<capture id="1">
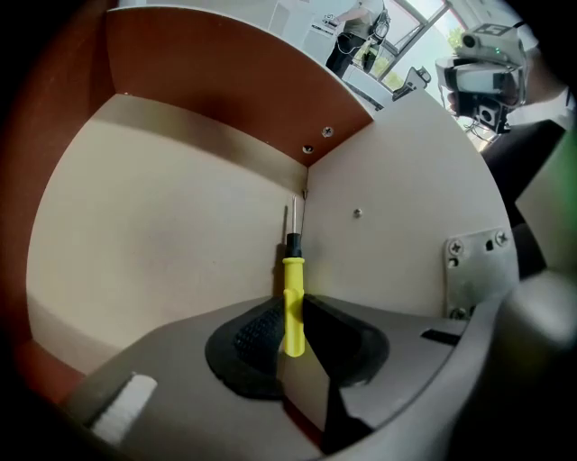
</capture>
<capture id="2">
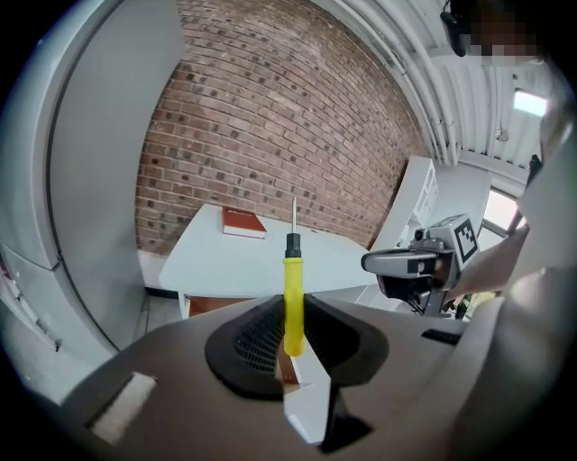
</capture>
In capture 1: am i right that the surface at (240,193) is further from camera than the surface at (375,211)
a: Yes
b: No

a

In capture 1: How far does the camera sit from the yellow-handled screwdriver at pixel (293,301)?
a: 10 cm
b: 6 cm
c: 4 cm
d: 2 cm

a

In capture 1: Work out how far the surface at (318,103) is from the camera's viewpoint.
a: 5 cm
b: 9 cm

b

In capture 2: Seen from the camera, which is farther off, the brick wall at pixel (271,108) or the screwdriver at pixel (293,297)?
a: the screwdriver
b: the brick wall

b

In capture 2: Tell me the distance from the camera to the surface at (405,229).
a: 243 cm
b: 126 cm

b

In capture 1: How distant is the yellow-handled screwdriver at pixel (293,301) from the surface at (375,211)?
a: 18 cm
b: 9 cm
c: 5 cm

b

